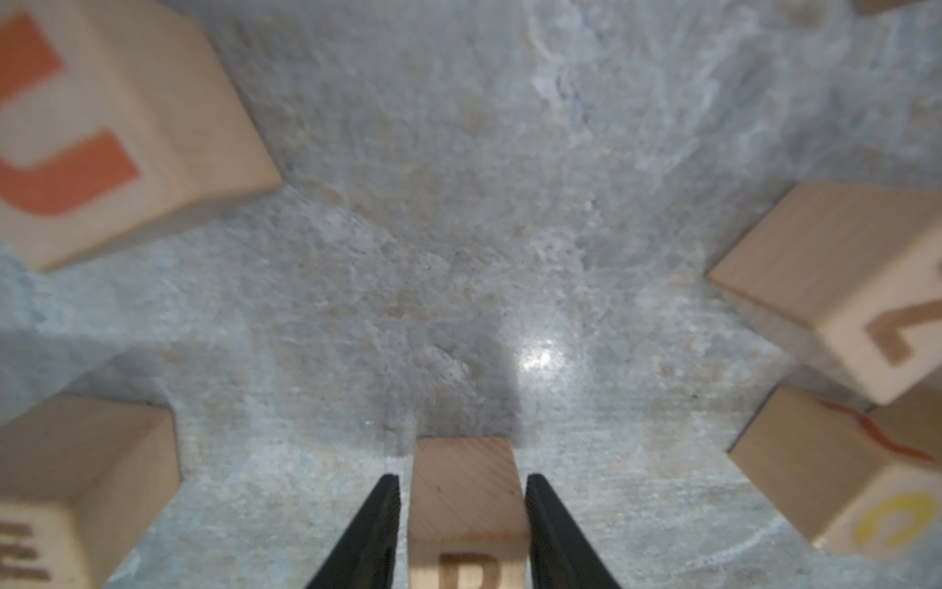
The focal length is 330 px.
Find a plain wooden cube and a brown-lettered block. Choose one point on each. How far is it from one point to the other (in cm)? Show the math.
Plain wooden cube: pixel (832, 277), depth ≈ 6.3 cm
Brown-lettered block: pixel (469, 524), depth ≈ 7.8 cm
Gap in the image plane ≈ 8.8 cm
Depth gap = 7.8 - 6.3 = 1.5 cm
Total distance = √(gap in the image plane² + depth gap²) = √(8.8² + 1.5²) = 8.9 cm
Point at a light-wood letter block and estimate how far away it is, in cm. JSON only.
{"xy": [835, 444], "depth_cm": 8.7}
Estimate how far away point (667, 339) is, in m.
0.096
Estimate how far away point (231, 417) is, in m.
0.097
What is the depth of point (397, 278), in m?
0.084
